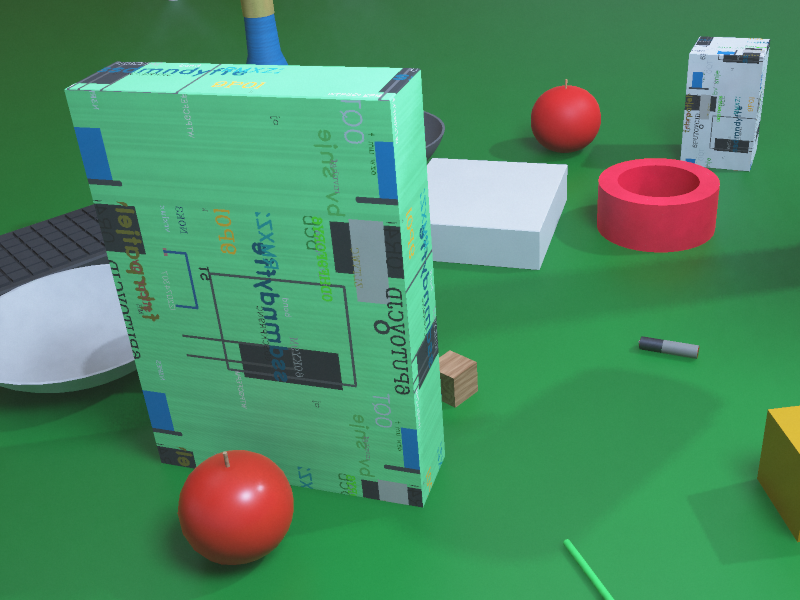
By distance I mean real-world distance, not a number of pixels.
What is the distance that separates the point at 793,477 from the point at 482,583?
0.192 m

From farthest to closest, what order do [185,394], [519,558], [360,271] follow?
[185,394] > [519,558] > [360,271]

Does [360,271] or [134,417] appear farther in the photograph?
[134,417]

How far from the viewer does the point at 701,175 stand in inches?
35.34

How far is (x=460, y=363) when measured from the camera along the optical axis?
2.271ft

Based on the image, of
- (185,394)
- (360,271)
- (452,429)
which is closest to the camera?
(360,271)

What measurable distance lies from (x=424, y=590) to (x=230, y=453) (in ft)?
0.461

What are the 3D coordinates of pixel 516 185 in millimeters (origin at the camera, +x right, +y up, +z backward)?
(115, 113, -928)

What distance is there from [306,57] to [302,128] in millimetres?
1091

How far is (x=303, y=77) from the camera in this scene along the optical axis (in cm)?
50.7

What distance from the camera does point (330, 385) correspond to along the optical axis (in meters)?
0.572

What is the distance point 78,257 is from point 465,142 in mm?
483

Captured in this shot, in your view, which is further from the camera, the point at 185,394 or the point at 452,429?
the point at 452,429

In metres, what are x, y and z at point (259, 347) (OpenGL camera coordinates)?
(-0.086, -0.029, -0.575)

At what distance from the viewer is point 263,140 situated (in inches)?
19.65

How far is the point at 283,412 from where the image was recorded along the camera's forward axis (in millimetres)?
596

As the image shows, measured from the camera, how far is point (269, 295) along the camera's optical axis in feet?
1.809

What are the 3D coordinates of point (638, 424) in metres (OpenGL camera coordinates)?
(0.167, -0.087, -0.658)

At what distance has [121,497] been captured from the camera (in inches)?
24.85

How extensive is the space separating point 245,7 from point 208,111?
0.414 meters

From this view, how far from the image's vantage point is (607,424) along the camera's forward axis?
66.0cm

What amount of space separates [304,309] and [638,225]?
1.399 feet

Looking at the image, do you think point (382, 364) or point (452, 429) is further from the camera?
point (452, 429)
